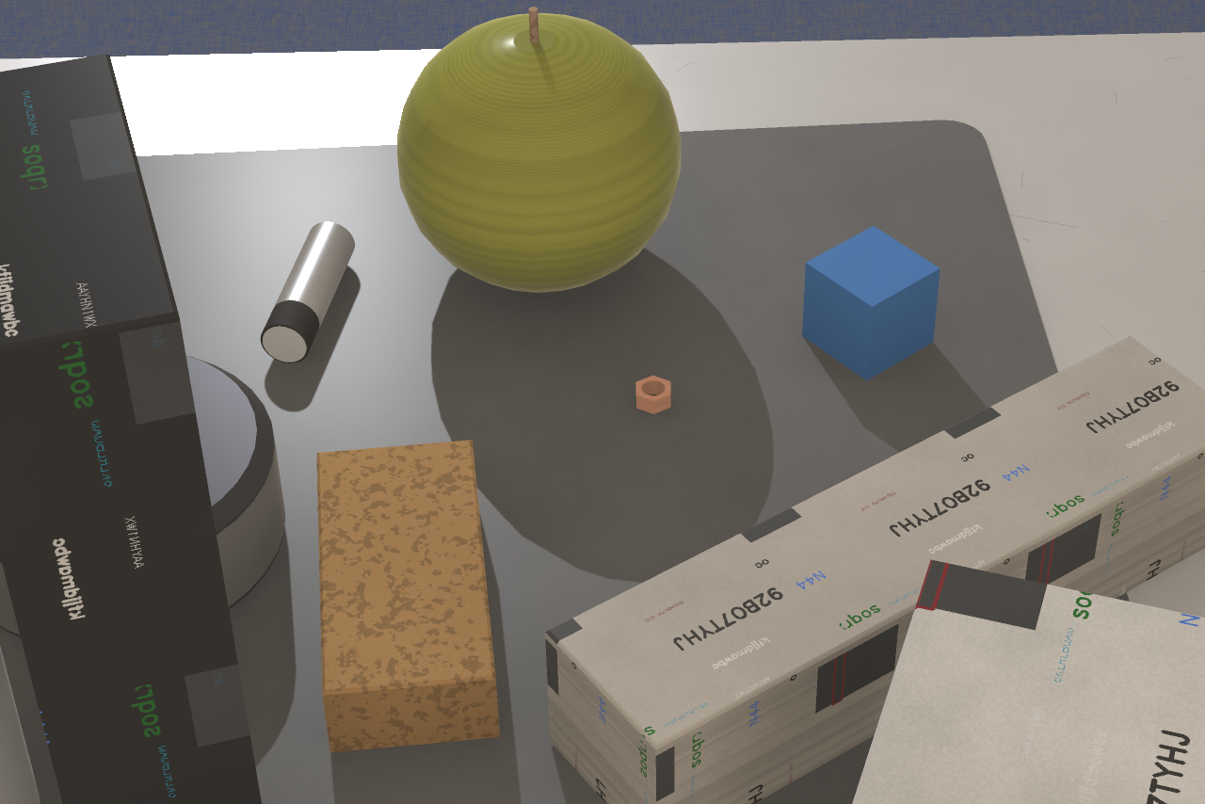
Which one's nearer, the nut located at <653, 388> or the box located at <404, 598>?
the box
What distance is the battery located at <308, 293> from the camera at in millimeters? No need to be exact.
around 685 mm
How much distance lies between the battery located at <308, 293> and the box located at <404, 598>, point to point in millimeters? No need to be exact.
around 136 mm
Tell me the distance from the viewpoint to the block located at <870, 302>. In millimeters, please. No need to be exact.
around 656 mm
